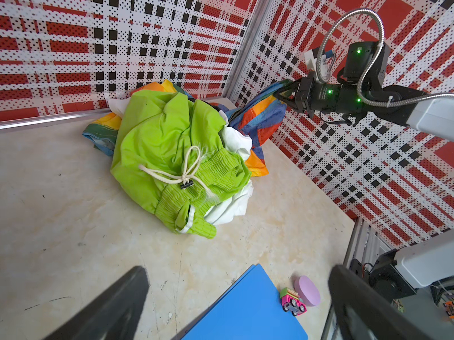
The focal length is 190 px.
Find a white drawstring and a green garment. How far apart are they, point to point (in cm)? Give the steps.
White drawstring: pixel (187, 175), depth ≈ 34.3 cm
Green garment: pixel (166, 123), depth ≈ 36.1 cm
Difference in the image plane ≈ 10.1 cm
Depth difference = 36.1 − 34.3 = 1.8 cm
Total distance = √(difference in the image plane² + depth difference²) = √(10.1² + 1.8²) = 10.3 cm
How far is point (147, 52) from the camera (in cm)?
53.9
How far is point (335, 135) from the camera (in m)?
0.683
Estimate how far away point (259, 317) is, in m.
0.366
